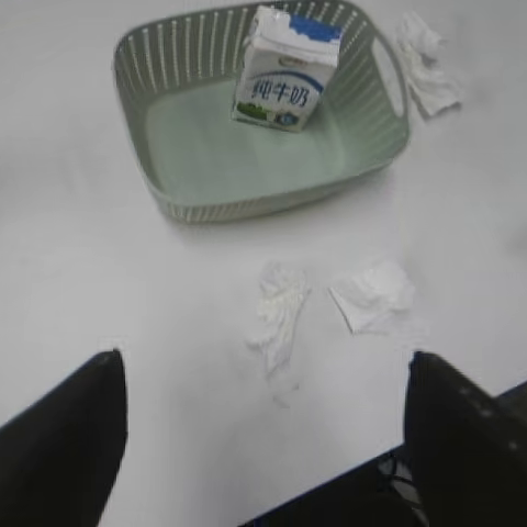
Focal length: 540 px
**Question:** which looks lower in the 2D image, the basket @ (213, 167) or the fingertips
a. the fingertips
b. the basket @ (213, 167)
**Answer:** a

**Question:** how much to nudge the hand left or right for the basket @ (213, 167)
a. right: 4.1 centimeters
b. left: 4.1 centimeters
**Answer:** b

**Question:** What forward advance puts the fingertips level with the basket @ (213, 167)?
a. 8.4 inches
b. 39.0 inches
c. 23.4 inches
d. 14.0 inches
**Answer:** d

